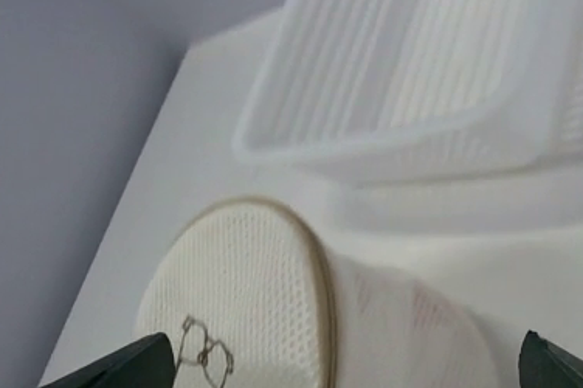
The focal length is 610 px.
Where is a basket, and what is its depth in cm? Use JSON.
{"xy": [445, 47], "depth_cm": 54.3}
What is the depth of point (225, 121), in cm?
75.1
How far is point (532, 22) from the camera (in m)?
0.354
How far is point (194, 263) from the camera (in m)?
0.322
